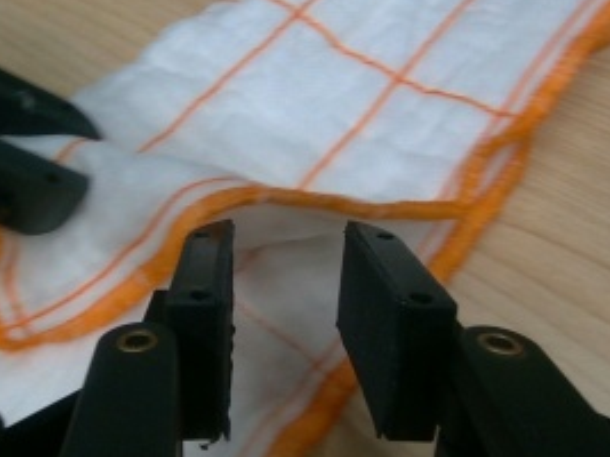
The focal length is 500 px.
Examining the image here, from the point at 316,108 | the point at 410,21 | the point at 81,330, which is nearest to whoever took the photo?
the point at 81,330

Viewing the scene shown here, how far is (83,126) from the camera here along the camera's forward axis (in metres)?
0.136

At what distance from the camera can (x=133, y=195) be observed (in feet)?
0.408

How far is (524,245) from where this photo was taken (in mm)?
149

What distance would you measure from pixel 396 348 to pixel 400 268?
0.047 ft

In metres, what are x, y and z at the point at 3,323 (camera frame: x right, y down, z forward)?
(-0.081, 0.026, 0.124)

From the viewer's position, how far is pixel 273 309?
0.385 ft

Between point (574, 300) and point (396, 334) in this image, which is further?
point (574, 300)

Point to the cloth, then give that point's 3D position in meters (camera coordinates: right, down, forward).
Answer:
[373,71], at (0.022, -0.052, 0.171)

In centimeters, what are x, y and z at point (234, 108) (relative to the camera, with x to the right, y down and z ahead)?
(-2.3, -3.8, 15.8)

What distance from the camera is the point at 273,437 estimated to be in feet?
0.364

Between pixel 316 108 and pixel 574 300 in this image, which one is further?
pixel 316 108

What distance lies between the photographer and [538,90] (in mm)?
160

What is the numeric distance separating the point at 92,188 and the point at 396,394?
9.3cm

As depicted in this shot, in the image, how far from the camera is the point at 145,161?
13.0 cm

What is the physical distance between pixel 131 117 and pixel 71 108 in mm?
21

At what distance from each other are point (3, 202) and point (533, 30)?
0.169 m

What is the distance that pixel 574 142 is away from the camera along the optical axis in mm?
170
